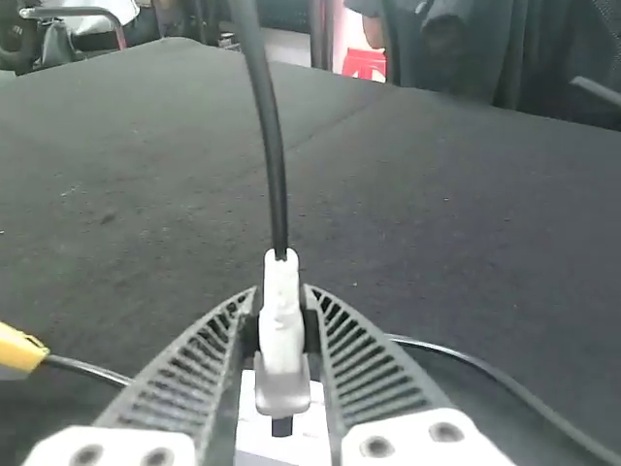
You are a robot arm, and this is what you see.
Query: Can you see whether point (557,226) or point (407,107) is farther from the camera? Answer in a sentence.
Result: It's point (407,107).
Query: Give me the direct distance from the white plug @ (280,320) to point (105,183). Roughly is fine. Tell me briefly.
Result: About 22 cm apart.
Query: Work out how far point (563,276) is from point (407,107). Roughly is fine. Tell me briefly.
Result: ~21 cm
Query: Tell me the distance from the viewpoint to point (227,327). Roughly is fine. Answer in a sentence.
Result: The camera is 11 cm from point (227,327).
Query: What's the distance to the white plug @ (280,320) from the camera position? Roughly is fine. Tell me briefly.
Result: Somewhere near 12 cm.
Query: How far is point (563,276) from where the picture was taken? Roughly is fine. Tell me briefly.
Result: Depth: 22 cm.
